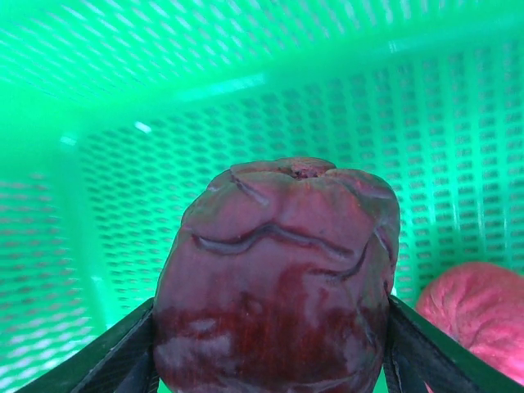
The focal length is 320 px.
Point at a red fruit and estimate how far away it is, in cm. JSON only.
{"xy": [275, 284], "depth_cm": 7.4}
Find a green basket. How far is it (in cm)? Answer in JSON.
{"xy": [133, 98], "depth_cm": 18.8}
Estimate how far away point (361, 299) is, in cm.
7.6
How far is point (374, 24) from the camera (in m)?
0.154
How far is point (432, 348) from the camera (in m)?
0.063
